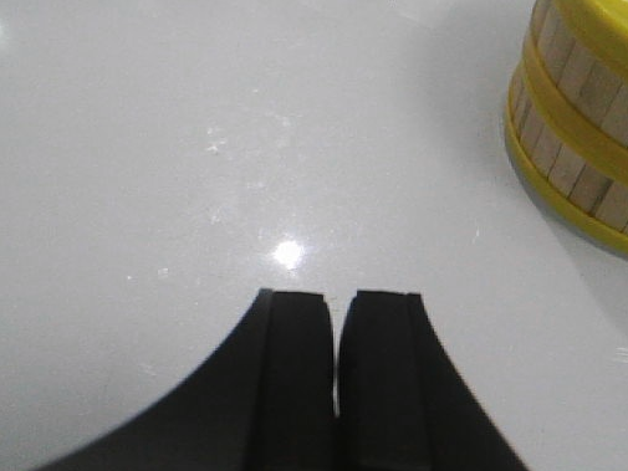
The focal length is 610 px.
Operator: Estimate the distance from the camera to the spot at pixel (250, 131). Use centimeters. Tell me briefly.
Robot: Approximately 42.8 cm.
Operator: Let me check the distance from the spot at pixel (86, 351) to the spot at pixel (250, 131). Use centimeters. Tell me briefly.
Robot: Around 17.9 cm, point to point.
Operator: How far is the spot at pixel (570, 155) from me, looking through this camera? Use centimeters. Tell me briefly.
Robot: 34.5 cm or so.
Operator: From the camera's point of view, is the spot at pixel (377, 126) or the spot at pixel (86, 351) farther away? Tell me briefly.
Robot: The spot at pixel (377, 126), it's more distant.
